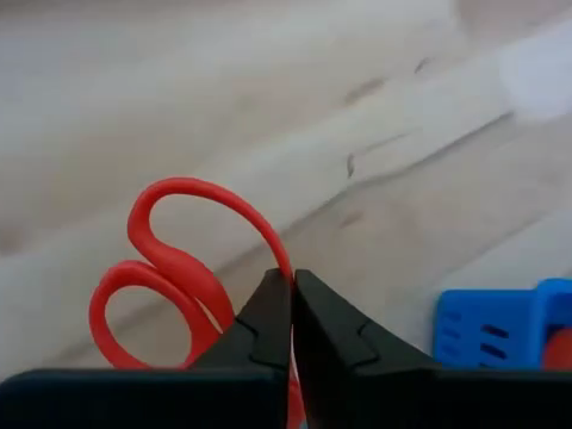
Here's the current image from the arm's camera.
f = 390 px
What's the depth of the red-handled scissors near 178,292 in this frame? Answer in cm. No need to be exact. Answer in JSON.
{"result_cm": 11}

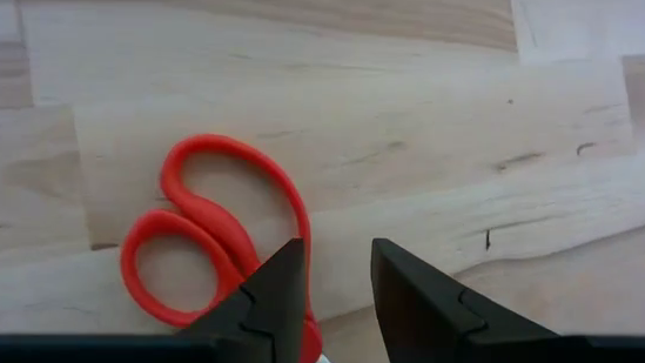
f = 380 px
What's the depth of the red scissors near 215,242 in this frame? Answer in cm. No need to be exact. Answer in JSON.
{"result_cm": 11}

